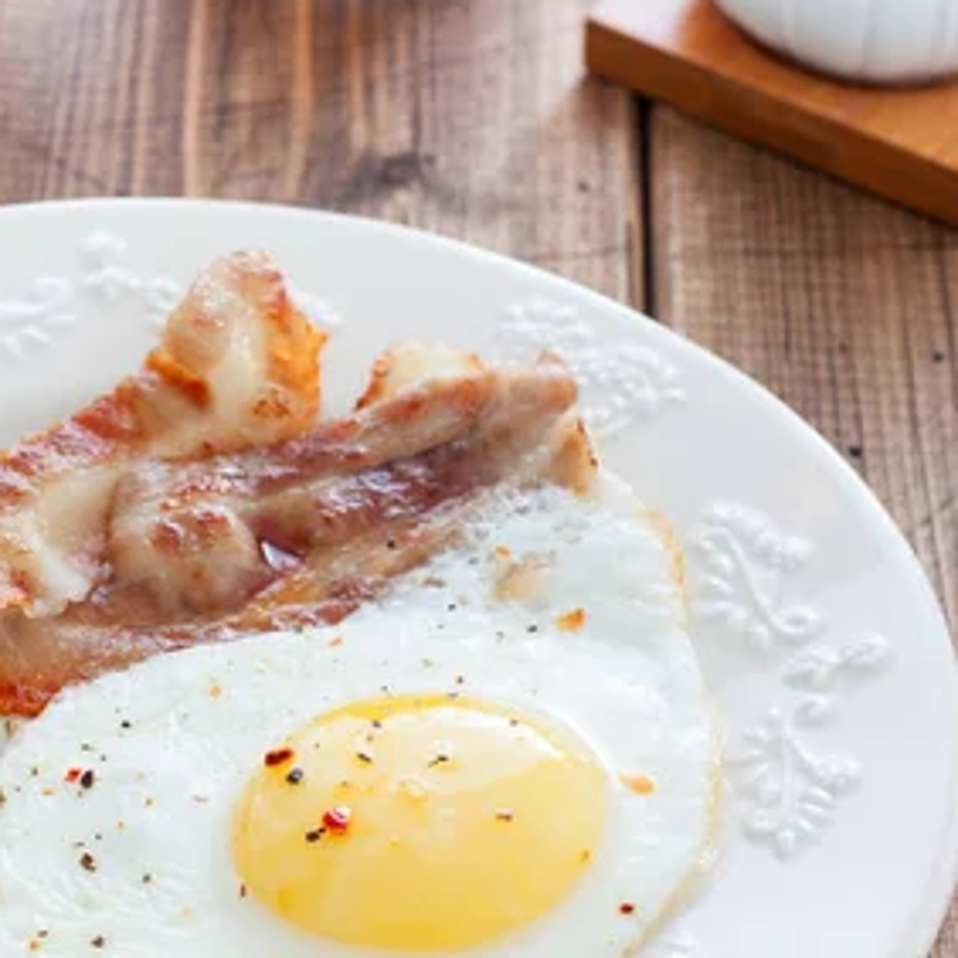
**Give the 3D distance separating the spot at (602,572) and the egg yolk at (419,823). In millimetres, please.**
Approx. 48 mm

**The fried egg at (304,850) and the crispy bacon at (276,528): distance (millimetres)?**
Approx. 61 mm

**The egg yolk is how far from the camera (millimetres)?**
Approx. 445 mm

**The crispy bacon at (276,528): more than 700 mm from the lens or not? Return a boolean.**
False

